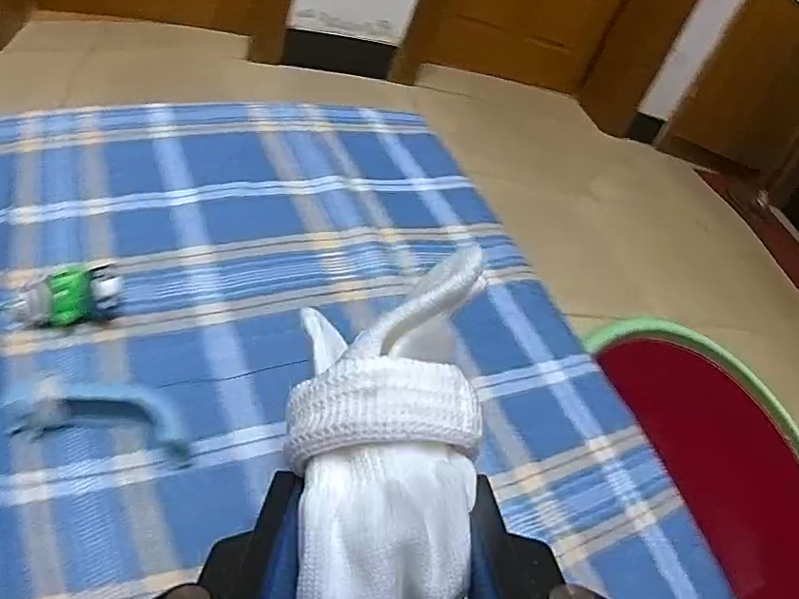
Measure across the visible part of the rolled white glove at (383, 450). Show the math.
Physical size ≈ 3.8 cm
Edges: (284, 450), (478, 451)
Size in pixels = √((478 - 284)² + (451 - 450)²) = 194 px
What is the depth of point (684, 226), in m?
1.762
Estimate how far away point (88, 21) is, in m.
1.540
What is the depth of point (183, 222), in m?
0.281
